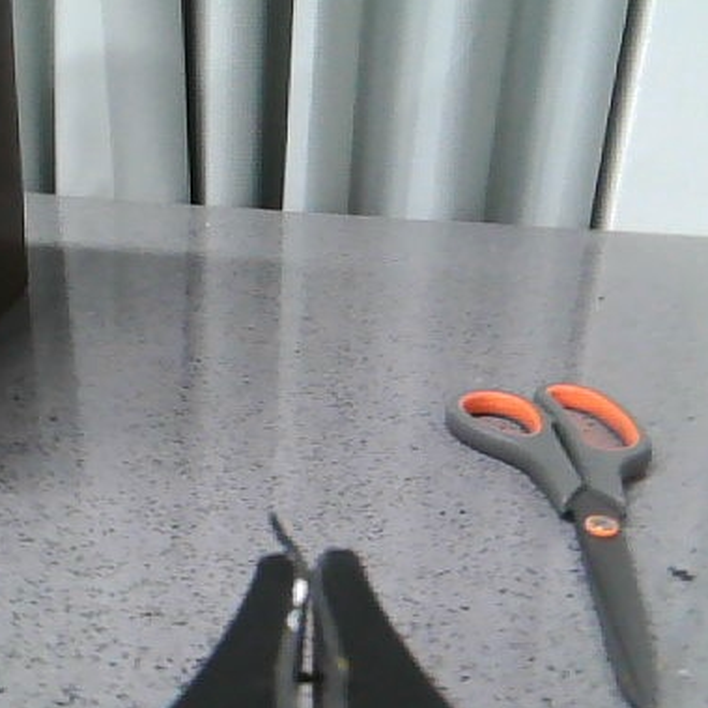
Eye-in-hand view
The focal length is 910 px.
I'd like the distance from the camera to the scissors seen at (572,497). Measure in centimeters. Round it. Tell me briefly.
=> The depth is 32 centimetres.
Looking at the image, is the scissors seen at (572,497) situated on the gripper's left or right? Tell me briefly.
=> That's right.
